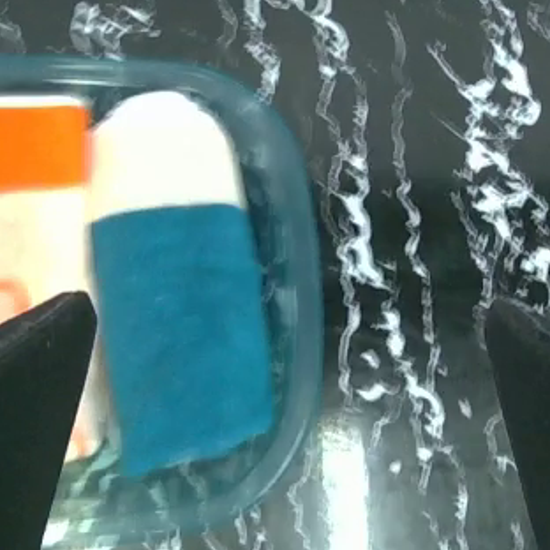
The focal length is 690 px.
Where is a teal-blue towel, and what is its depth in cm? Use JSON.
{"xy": [184, 328], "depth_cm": 35.3}
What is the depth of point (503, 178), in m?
0.484
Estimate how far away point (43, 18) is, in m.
0.463
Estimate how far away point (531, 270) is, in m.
0.471
